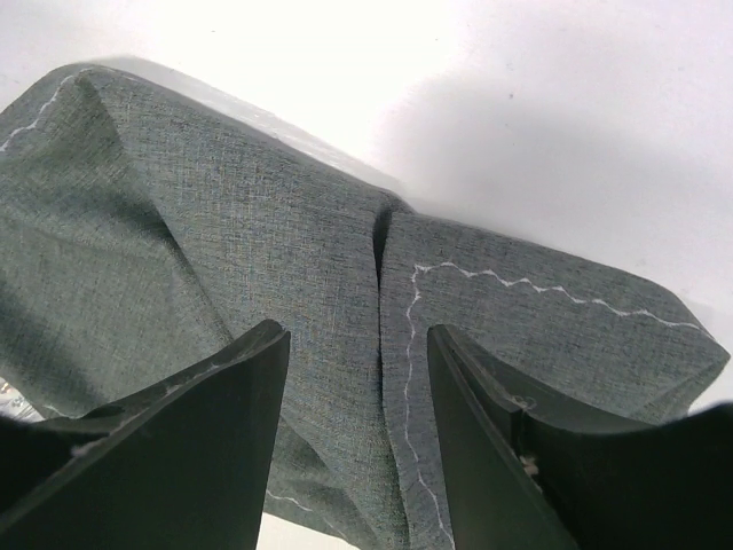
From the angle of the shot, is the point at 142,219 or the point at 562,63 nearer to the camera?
the point at 562,63

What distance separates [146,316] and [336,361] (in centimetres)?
14.1

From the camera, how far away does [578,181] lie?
0.23 m

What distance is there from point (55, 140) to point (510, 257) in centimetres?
24.3

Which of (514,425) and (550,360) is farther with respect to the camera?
(550,360)

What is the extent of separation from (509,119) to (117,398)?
301mm

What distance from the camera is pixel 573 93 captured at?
8.47 inches

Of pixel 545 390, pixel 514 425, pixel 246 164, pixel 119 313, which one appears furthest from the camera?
pixel 119 313

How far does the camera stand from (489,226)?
0.24m

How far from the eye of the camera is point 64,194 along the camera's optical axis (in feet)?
0.80

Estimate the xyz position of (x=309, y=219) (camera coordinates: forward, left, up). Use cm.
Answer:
(20.5, 2.4, 2.4)

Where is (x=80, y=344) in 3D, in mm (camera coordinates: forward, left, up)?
(291, 185, -47)

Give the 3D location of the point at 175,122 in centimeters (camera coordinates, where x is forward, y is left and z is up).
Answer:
(20.5, 8.6, 6.9)

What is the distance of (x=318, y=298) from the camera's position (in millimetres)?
207

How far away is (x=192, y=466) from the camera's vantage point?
68 millimetres

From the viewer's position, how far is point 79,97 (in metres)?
0.21

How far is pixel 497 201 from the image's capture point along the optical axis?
0.776ft

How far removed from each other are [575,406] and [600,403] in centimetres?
20.6

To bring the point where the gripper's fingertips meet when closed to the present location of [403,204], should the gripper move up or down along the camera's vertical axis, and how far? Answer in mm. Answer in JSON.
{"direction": "up", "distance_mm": 54}

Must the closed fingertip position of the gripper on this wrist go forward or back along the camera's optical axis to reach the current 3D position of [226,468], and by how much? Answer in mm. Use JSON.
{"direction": "back", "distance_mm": 64}

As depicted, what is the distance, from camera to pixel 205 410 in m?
0.07

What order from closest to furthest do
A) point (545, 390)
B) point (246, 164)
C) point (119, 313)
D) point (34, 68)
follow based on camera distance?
point (545, 390) → point (246, 164) → point (34, 68) → point (119, 313)

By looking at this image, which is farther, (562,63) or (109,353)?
(109,353)

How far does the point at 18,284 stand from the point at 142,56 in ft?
0.53

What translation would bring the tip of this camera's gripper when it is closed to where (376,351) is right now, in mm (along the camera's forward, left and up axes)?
(62, -8, -19)

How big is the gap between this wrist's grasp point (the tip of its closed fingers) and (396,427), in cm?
8.2

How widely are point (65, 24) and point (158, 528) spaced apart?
0.25 m
